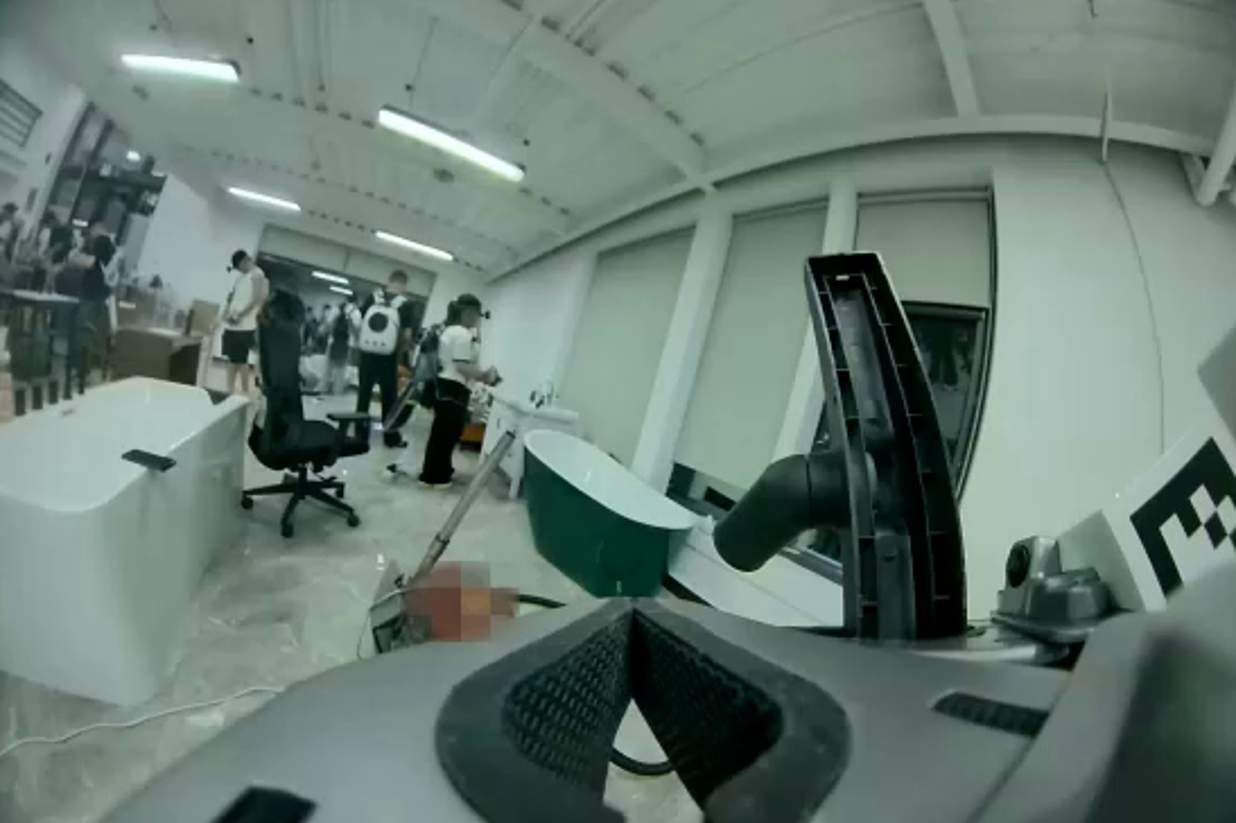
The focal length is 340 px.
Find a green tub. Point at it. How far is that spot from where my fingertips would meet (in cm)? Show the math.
Where the fingertips would meet: at (652, 585), depth ≈ 11.0 cm
Green tub: at (611, 530), depth ≈ 162.1 cm
Forward = object depth - fingertip depth = 162.1 - 11.0 = 151.1 cm
Right of the fingertips ≈ -9.5 cm
Down from the fingertips ≈ 44.0 cm
Total distance = √(forward² + right² + down²) = √(151.1² + (-9.5)² + 44.0²) = 157.7 cm
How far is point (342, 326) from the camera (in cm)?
424.7
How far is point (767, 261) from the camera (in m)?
2.009
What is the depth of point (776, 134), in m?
1.657
